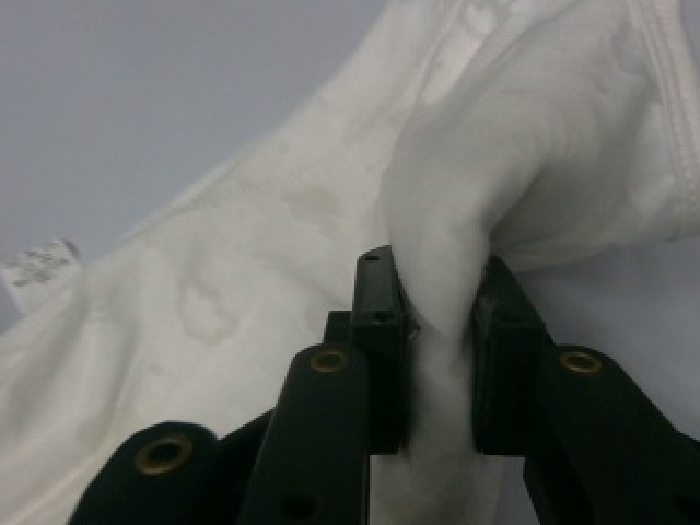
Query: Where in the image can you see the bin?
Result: Not in frame.
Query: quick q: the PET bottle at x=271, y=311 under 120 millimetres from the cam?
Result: Not in view.
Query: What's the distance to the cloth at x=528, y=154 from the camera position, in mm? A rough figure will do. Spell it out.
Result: Ninety millimetres.
